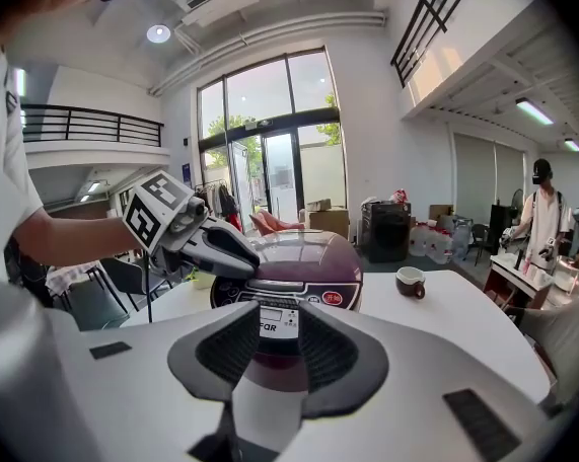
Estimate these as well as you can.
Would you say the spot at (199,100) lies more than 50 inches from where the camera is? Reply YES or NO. YES
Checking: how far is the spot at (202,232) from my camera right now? 8.2 inches
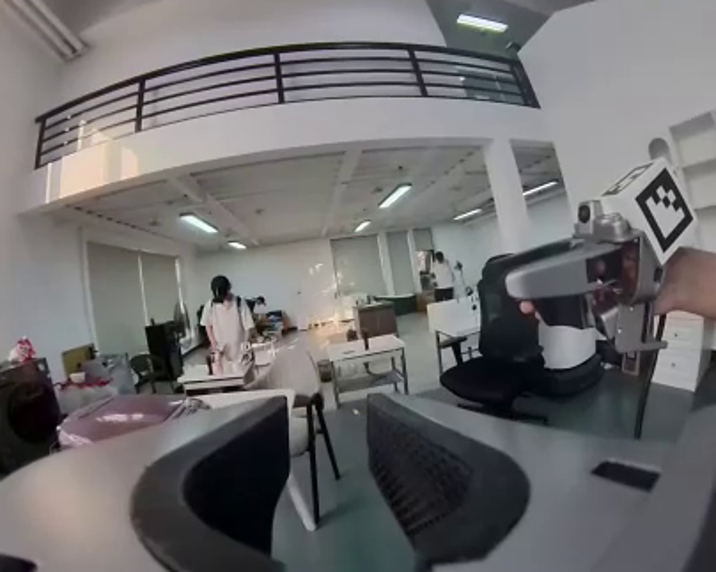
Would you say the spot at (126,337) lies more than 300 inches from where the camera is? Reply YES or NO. NO
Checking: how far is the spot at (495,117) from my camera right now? 98.2 inches
